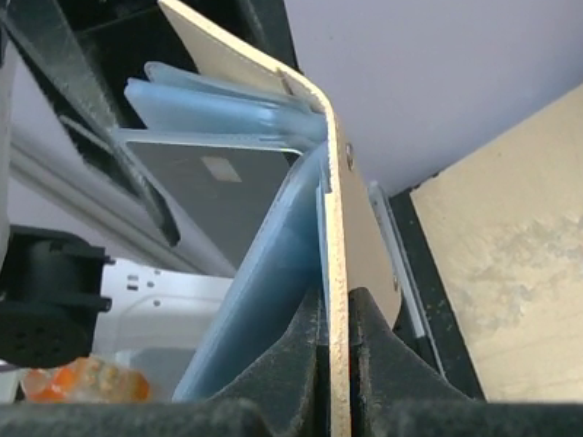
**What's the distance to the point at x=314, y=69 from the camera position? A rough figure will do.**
From the lens, the point at x=314, y=69 is about 68 centimeters away.

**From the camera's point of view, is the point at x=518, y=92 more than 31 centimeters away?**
Yes.

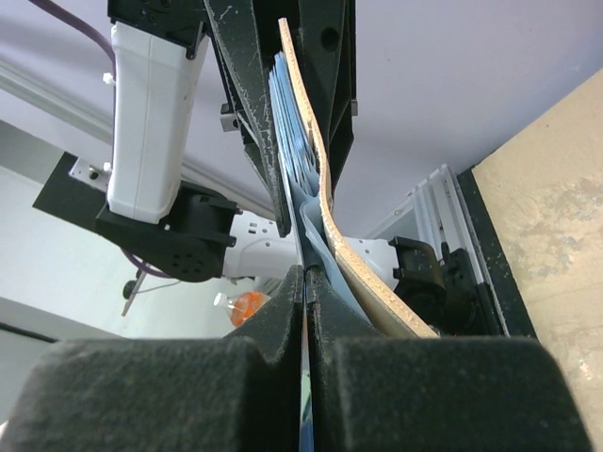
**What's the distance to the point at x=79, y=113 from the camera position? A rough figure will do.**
From the lens, the point at x=79, y=113 is about 62 centimeters away.

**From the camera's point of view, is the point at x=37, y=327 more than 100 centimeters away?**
Yes.

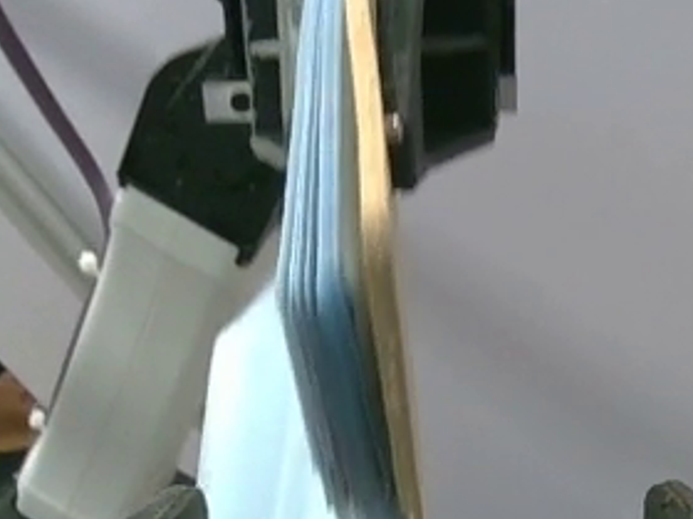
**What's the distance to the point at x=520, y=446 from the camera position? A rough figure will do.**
From the lens, the point at x=520, y=446 is about 73 centimeters away.

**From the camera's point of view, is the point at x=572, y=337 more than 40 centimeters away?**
Yes.

